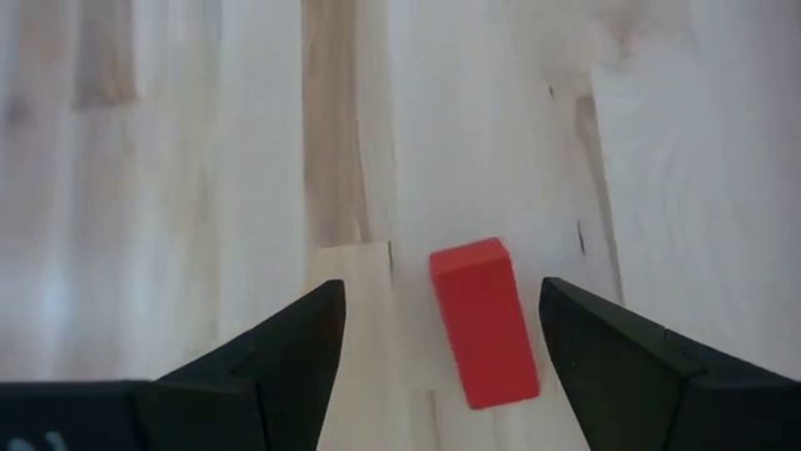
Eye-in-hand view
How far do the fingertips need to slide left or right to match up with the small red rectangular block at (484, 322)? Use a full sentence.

With respect to the gripper tips, the lateral displacement of the small red rectangular block at (484, 322) is 1.7 cm right.

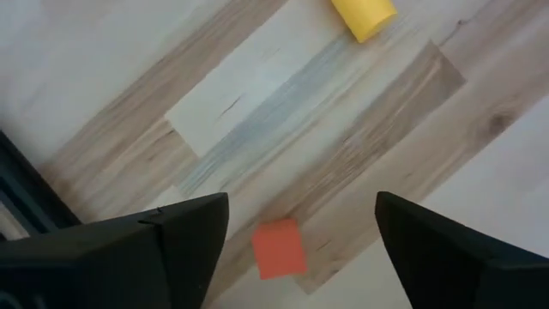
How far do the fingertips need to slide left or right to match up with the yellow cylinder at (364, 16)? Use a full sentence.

With respect to the gripper tips, the lateral displacement of the yellow cylinder at (364, 16) is 4.5 cm right.

